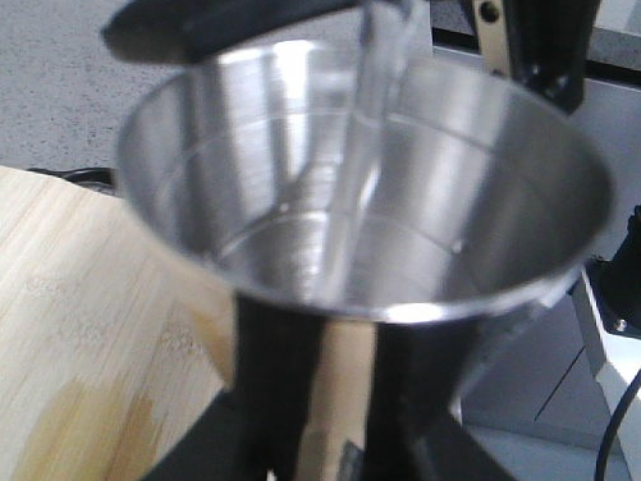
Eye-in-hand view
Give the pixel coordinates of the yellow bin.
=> The camera can't see the yellow bin from here.
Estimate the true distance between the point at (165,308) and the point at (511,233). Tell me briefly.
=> Just about 19.3 centimeters.
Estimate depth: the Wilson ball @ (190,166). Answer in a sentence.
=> I can't see the Wilson ball here.
